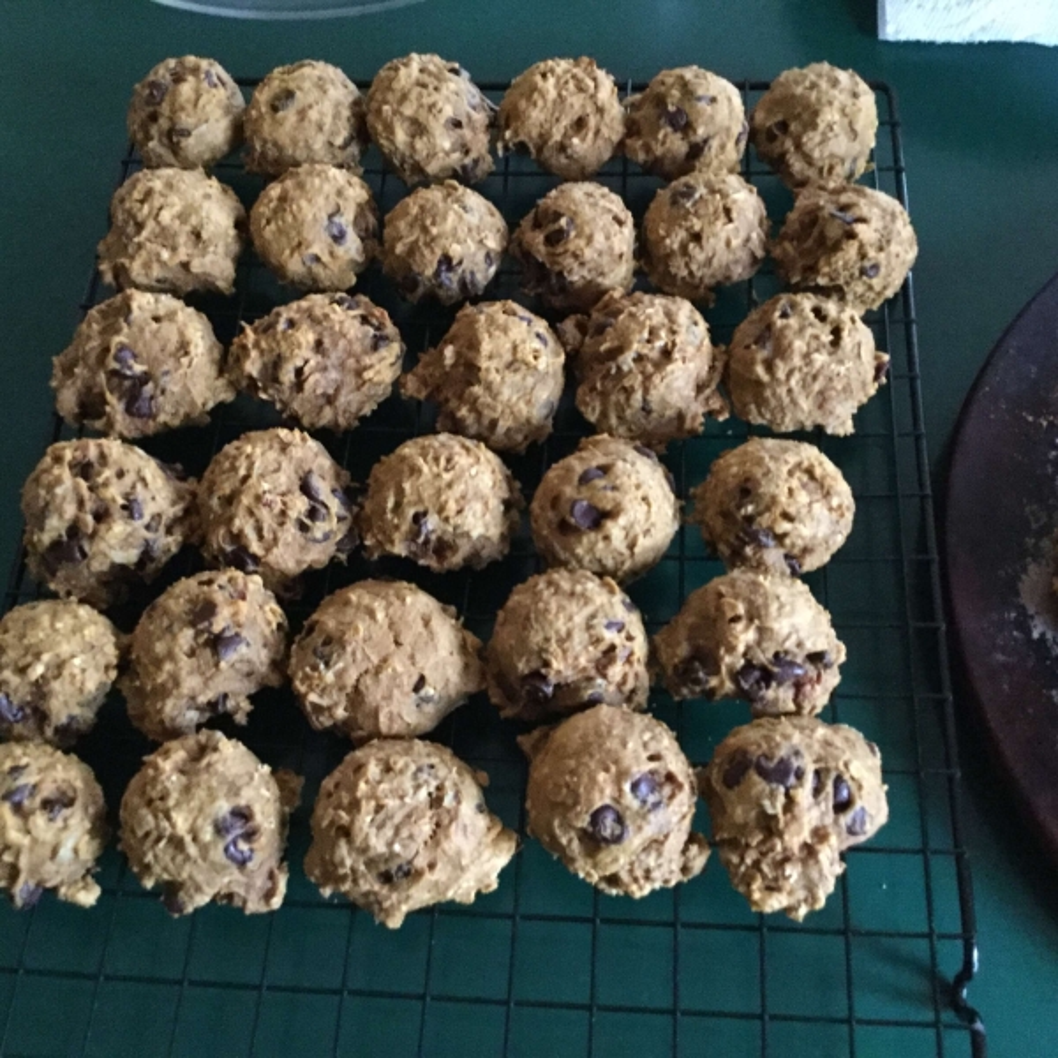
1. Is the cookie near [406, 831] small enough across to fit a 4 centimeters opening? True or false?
false
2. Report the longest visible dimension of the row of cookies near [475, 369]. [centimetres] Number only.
24.8
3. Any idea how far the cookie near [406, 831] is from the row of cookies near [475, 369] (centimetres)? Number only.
14.0
